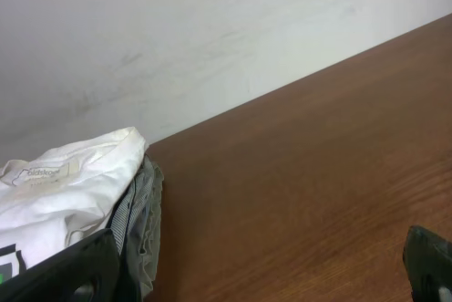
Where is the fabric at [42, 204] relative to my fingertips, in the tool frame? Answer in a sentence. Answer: It's 7.7 inches to the left, 3.7 inches down and 5.3 inches forward.
